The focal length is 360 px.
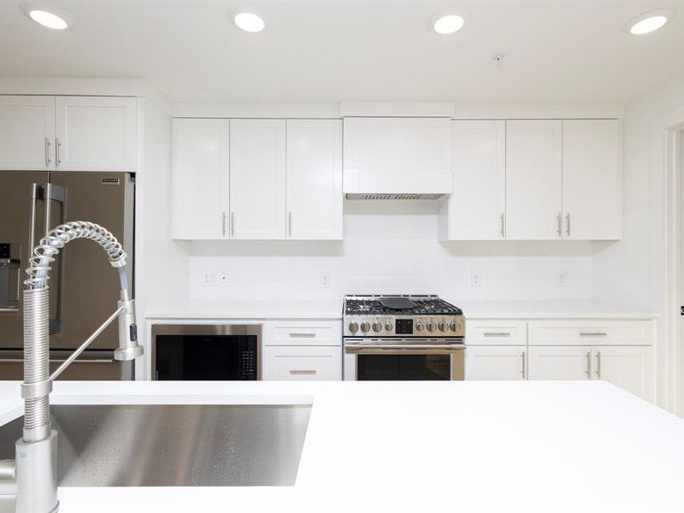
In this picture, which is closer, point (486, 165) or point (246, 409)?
point (246, 409)

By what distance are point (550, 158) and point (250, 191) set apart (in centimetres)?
225

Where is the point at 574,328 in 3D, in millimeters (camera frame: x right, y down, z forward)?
(1530, 475, 2352)

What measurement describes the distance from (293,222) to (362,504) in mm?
2261

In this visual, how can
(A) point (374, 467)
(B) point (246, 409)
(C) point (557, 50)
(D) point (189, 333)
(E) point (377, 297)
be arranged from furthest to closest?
(E) point (377, 297), (D) point (189, 333), (C) point (557, 50), (B) point (246, 409), (A) point (374, 467)

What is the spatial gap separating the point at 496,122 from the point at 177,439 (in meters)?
2.76

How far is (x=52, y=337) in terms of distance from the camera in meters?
2.19

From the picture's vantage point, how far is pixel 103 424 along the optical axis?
1.06 metres

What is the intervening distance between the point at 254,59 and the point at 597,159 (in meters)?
2.51

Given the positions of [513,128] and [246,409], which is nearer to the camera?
[246,409]

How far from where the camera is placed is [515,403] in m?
0.98

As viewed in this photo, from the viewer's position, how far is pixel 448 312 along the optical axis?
2321mm

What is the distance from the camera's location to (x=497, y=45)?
1.89 m

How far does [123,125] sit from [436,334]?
239 centimetres

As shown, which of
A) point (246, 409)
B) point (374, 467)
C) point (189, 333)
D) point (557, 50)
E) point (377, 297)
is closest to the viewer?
point (374, 467)

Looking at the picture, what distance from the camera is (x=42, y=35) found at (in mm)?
1857

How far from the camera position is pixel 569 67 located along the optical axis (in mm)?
2108

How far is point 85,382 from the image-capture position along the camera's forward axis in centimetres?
118

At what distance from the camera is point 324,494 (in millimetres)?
601

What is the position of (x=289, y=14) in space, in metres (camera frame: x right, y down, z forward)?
(-0.24, -1.11, 1.66)

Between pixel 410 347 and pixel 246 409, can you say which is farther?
pixel 410 347

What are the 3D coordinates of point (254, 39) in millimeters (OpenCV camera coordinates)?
(-449, -1115, 1861)

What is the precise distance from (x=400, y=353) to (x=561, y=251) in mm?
1747
